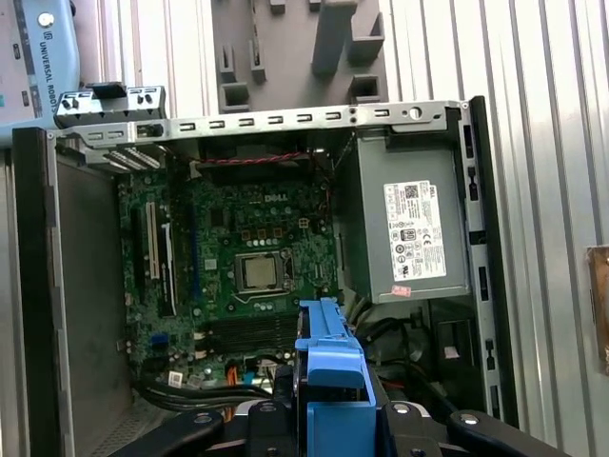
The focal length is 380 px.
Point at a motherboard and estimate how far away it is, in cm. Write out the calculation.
Position in the image: (223, 257)
Edges: (125, 279), (336, 268)
Apparent size = sqrt((336 - 125)^2 + (279 - 268)^2) = 211 px
True size: about 24.0 cm
Distance = focal length * true size / apparent size = 380 * 24.0 / 211 = 43.2 cm
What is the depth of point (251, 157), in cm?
29.3
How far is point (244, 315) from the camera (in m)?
0.426
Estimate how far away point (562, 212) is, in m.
0.470
